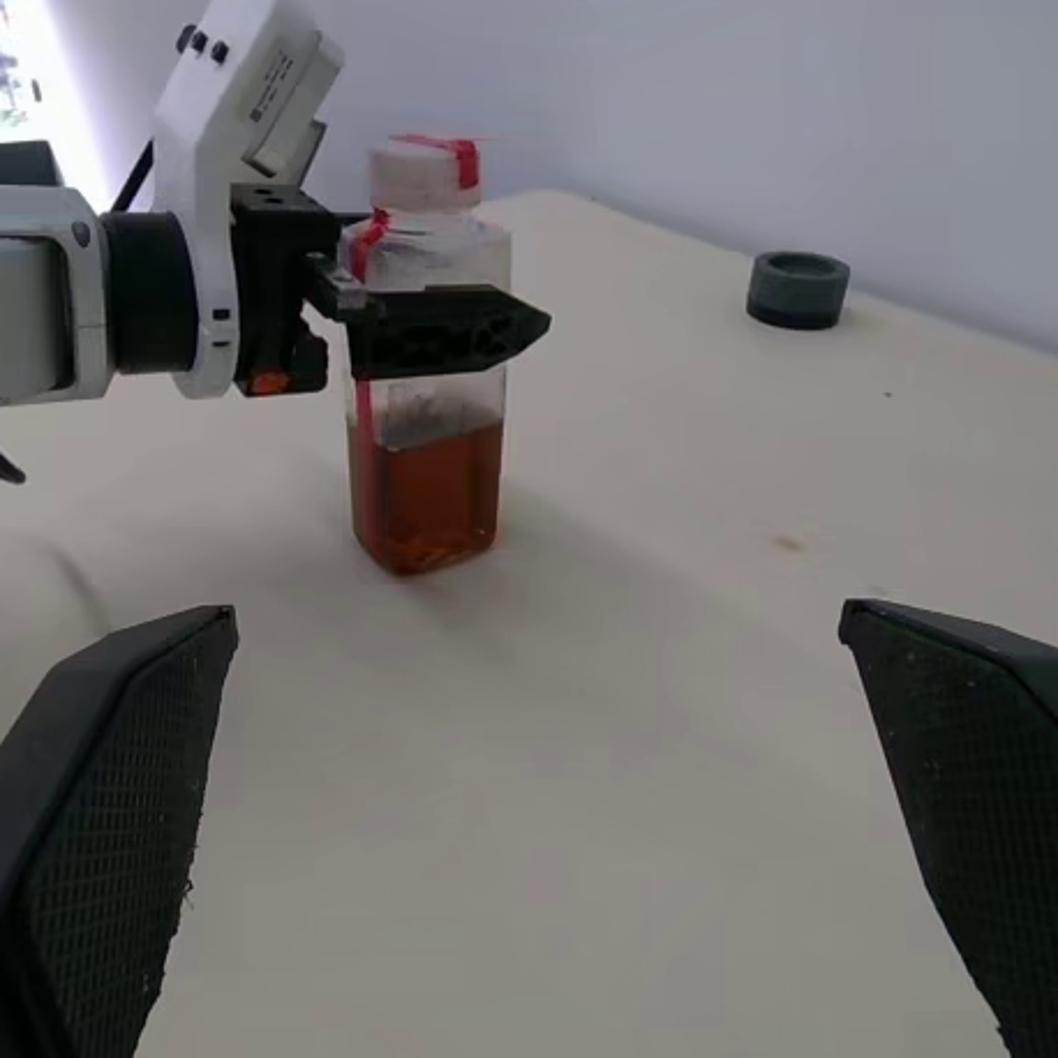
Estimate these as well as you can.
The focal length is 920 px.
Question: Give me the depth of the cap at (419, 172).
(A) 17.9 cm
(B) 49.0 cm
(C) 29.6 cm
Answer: C

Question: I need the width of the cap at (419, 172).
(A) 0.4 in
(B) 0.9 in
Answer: B

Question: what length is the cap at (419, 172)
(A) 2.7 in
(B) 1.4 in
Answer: B

